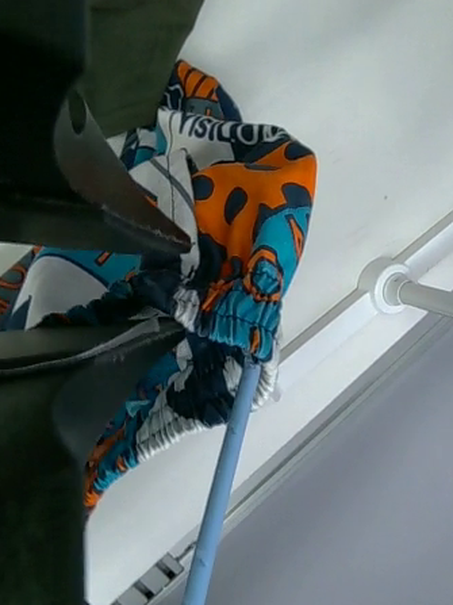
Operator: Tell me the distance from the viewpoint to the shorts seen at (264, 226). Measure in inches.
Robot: 6.0 inches from the camera.
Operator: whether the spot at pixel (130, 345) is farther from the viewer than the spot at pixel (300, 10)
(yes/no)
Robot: no
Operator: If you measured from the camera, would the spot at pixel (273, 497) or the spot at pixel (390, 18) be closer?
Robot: The spot at pixel (390, 18) is closer.
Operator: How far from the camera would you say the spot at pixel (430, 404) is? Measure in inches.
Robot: Approximately 24.7 inches.
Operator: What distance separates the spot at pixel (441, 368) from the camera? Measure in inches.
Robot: I'd say 26.1 inches.
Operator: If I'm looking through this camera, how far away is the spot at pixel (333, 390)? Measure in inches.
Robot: Somewhere near 23.2 inches.
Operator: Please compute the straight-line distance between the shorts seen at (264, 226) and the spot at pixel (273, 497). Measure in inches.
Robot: Roughly 21.0 inches.
